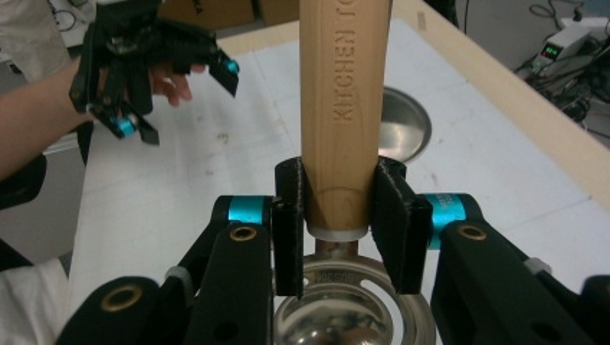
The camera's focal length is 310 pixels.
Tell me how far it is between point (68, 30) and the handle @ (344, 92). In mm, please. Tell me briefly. A straight line from point (68, 30) to the handle @ (344, 92) would be 2387 millimeters long.
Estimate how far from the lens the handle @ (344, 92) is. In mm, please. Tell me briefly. In this image, the depth of the handle @ (344, 92) is roughly 84 millimeters.
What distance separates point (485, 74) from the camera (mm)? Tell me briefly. The camera is separated from point (485, 74) by 455 millimeters.
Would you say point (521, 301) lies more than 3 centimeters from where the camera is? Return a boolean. true
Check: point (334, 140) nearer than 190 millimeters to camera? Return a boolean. true
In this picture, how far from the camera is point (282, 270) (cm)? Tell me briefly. The distance between the lens and point (282, 270) is 8 centimeters.
